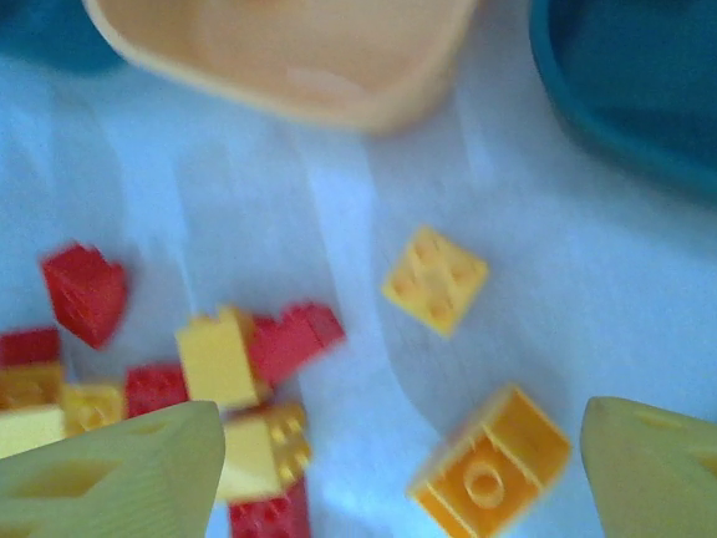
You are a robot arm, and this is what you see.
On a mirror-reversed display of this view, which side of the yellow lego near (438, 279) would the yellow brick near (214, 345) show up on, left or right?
right
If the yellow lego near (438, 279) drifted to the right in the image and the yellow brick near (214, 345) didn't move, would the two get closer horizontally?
no
